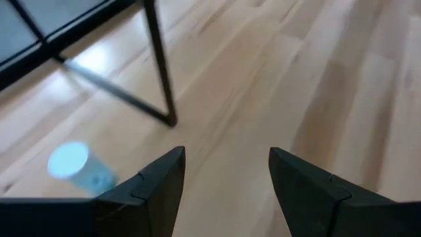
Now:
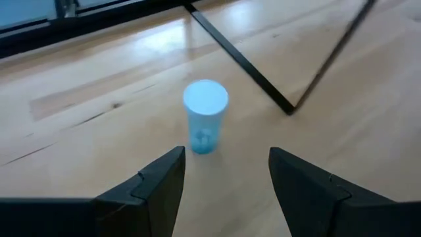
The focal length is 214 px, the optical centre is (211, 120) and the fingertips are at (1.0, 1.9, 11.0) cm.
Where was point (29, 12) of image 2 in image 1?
out of view
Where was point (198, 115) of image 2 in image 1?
[74, 173]
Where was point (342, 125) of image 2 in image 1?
[216, 118]
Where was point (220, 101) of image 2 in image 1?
[82, 157]
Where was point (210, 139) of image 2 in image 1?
[105, 180]
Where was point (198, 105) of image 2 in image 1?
[67, 168]
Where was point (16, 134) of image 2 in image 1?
out of view
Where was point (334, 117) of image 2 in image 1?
[209, 113]
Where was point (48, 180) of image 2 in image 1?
out of view
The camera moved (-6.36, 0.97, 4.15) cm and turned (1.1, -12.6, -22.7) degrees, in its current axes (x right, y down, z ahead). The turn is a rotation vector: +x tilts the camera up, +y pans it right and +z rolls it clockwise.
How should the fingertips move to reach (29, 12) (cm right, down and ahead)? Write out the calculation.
Match in image 1: out of view, so can't triangulate
Depth by eye ~ 22.3 cm
Right of the camera ~ -19.3 cm
Down from the camera ~ -11.3 cm
Offset = (right, down, depth) - fingertips = (-19.3, -11.3, 22.3) - (1.0, 1.9, 11.0) = (-20.3, -13.2, 11.3) cm
Between the fingers? no
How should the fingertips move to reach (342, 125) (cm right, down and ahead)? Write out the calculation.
Match in image 1: (216, 118)
Lens distortion: small
Corrected for the turn = (216, 118) rotated by (-1.1, 12.6, 22.7) degrees = (262, 134)
Parallax in x = 262 - 342 = -80 px
Pixels from centre = 262 - 211 = 51 px
Depth = (focal length * move right - pixels from centre * move ahead) / parallax = (214 * (-6.36) - 51 * 4.15) / (-80) = (-1361.04 - 211.65) / (-80) = -1572.69 / (-80) = 19.7 cm
Right of the camera = (x - centre x) * depth / focal length = (342 - 211) * 19.7 / 214 = 12.1 cm
Down from the camera = (y - centre y) * depth / focal length = (125 - 120) * 19.7 / 214 = 0.5 cm
Offset = (right, down, depth) - fingertips = (12.1, 0.5, 19.7) - (1.0, 1.9, 11.0) = (11.1, -1.4, 8.7) cm
Between the fingers? no
